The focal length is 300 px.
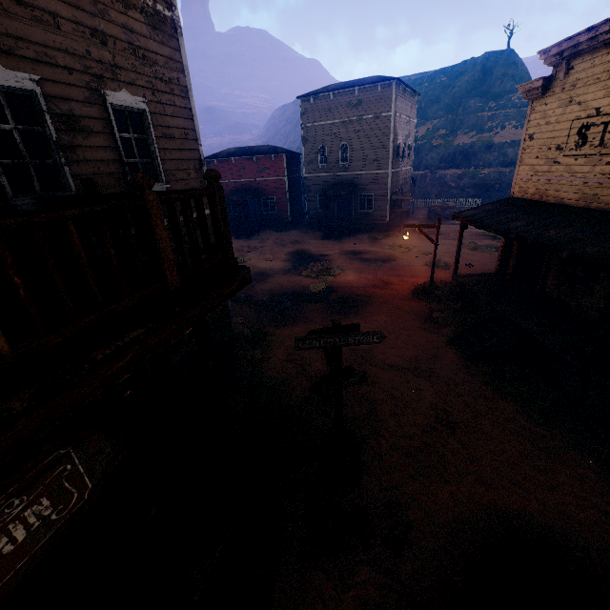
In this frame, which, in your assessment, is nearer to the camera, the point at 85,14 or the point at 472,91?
the point at 85,14

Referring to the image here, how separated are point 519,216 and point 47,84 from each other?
486 inches

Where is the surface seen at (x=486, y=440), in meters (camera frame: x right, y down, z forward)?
(4.16, 3.11, 6.98)

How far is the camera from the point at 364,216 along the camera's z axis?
27.1 meters

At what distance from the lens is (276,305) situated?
47.6 ft

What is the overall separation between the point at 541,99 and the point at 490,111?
48.3 metres

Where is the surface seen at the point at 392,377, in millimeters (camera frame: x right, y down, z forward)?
(2627, 2196, 9188)

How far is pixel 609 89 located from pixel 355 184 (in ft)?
62.3

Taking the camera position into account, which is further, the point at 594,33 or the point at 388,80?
the point at 388,80

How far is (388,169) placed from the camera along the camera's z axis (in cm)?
2466

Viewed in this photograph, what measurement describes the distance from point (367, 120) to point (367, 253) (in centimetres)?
1114

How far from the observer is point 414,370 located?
9.45 metres

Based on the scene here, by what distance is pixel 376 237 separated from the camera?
83.3 feet

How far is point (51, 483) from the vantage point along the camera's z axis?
1.89m

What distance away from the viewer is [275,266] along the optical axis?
1989 centimetres

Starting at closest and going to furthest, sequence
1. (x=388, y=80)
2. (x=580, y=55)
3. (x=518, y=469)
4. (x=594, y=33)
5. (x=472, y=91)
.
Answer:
(x=518, y=469) → (x=594, y=33) → (x=580, y=55) → (x=388, y=80) → (x=472, y=91)

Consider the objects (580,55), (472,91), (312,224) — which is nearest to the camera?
(580,55)

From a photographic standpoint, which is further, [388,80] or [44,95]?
[388,80]

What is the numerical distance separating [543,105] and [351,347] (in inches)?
424

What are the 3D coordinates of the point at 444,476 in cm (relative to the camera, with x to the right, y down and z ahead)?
(287, 351, 626)

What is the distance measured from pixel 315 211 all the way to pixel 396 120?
9834 millimetres

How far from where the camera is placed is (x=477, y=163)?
130ft

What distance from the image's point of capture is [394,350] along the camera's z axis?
414 inches
